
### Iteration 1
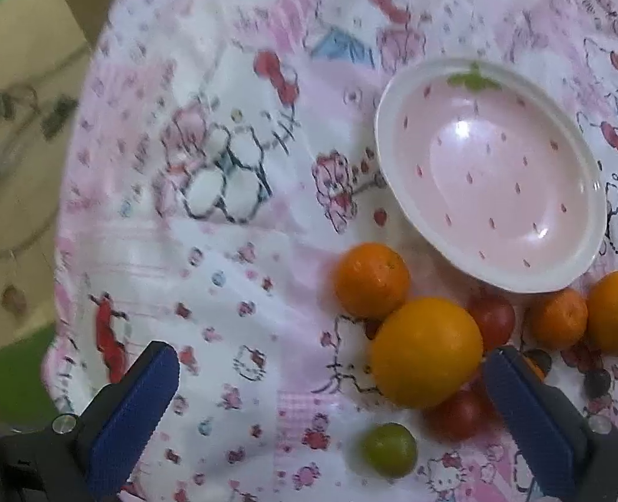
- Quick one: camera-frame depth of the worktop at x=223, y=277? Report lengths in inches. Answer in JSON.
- {"result_in": 8}

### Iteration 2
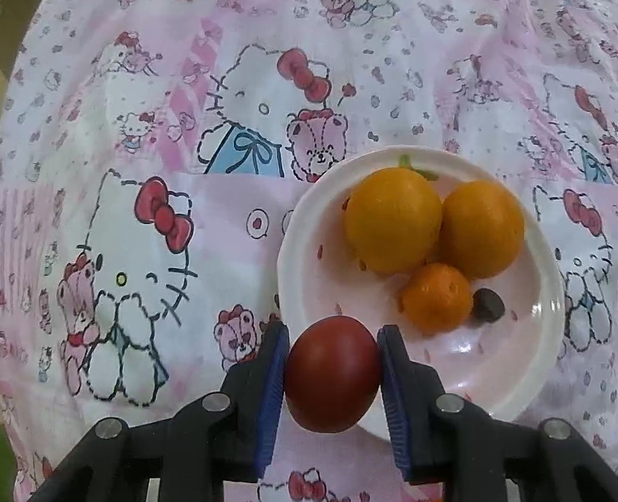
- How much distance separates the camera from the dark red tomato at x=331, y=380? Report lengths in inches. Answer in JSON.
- {"result_in": 4}
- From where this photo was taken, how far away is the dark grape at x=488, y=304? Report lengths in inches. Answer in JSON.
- {"result_in": 9}
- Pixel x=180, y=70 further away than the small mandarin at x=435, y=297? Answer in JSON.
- {"result": true}
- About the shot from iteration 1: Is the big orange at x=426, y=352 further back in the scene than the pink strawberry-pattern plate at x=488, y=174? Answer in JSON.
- {"result": false}
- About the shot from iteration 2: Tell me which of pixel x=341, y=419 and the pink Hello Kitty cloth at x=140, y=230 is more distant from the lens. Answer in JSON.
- {"result": "pink Hello Kitty cloth at x=140, y=230"}
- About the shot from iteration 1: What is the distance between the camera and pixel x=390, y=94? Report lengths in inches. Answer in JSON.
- {"result_in": 9}
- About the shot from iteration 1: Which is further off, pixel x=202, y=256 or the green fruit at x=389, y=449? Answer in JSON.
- {"result": "pixel x=202, y=256"}
